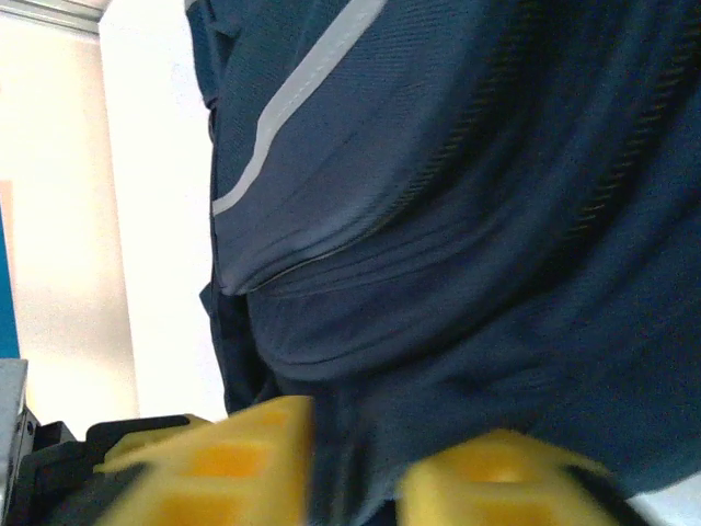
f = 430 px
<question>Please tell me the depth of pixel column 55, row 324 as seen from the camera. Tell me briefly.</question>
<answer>Estimated at 615 mm.</answer>
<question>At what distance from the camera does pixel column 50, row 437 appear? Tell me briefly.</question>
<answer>That's 193 mm.</answer>
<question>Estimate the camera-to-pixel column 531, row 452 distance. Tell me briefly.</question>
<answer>Around 68 mm.</answer>
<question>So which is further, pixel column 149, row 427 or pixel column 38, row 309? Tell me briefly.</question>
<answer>Pixel column 38, row 309 is farther.</answer>
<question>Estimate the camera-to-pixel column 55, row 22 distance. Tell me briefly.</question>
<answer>Roughly 608 mm.</answer>
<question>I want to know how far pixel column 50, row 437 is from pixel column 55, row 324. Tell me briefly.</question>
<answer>Best guess: 511 mm.</answer>
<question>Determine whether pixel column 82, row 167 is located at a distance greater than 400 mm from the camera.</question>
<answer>yep</answer>
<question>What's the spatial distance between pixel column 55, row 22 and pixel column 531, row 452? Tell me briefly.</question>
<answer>That's roughly 794 mm.</answer>
